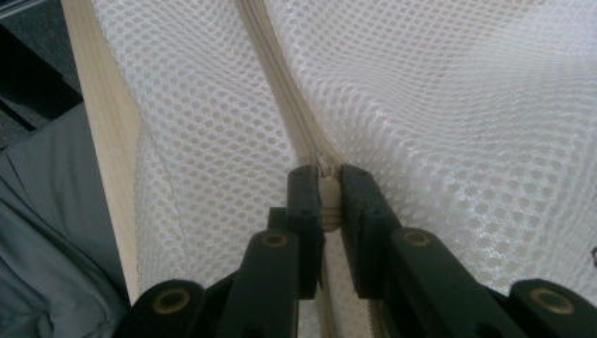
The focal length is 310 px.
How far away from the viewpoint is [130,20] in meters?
0.108

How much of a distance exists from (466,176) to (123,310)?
0.728ft

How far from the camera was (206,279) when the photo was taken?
0.305 ft

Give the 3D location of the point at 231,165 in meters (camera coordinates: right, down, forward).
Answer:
(-0.021, -0.001, 0.097)

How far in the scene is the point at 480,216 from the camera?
0.289 ft

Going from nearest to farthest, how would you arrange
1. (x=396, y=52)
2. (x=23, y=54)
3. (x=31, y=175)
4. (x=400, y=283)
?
(x=400, y=283)
(x=396, y=52)
(x=31, y=175)
(x=23, y=54)

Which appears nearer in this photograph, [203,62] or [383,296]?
[383,296]

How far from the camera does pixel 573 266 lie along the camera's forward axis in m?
0.090

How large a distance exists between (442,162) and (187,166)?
3.22 inches

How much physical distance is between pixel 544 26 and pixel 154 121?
0.563 ft

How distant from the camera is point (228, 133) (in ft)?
0.319

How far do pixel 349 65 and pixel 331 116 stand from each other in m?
0.025

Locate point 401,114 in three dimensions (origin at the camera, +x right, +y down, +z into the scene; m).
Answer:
(0.033, -0.017, 0.097)

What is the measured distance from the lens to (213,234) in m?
0.095

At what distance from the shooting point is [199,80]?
0.326 ft

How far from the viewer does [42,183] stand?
8.70 inches

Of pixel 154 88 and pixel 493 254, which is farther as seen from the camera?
pixel 154 88

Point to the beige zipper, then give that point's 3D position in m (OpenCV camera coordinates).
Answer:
(282, 92), at (-0.005, -0.026, 0.103)
